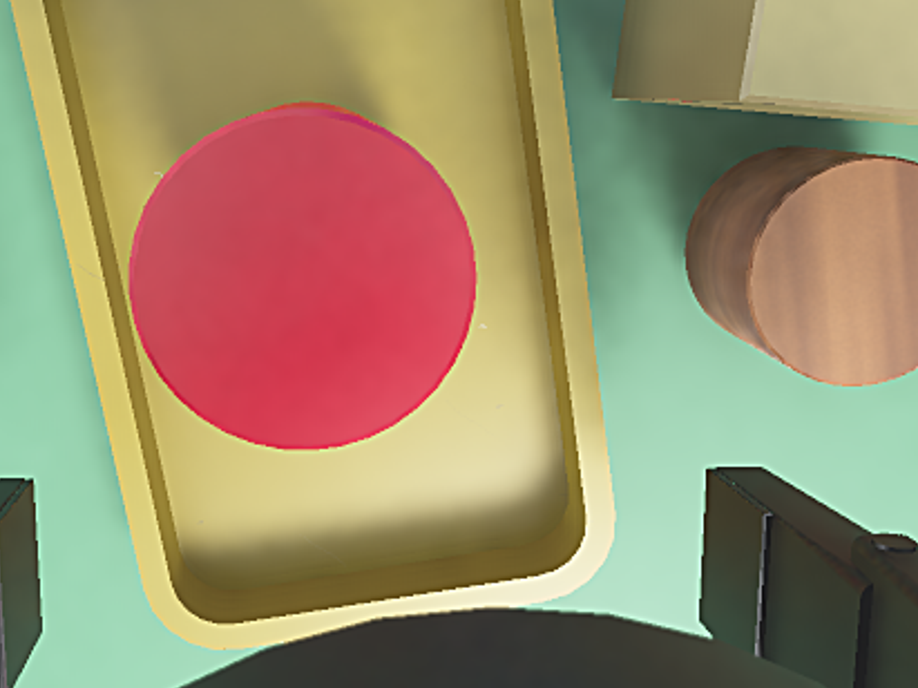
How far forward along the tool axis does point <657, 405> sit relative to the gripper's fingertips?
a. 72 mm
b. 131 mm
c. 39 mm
c
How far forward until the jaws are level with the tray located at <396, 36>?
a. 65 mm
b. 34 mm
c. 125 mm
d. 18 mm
b
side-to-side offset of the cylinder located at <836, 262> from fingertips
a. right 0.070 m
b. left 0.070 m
a
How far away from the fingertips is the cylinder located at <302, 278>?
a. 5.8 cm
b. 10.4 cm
a
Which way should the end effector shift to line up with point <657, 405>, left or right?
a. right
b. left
a
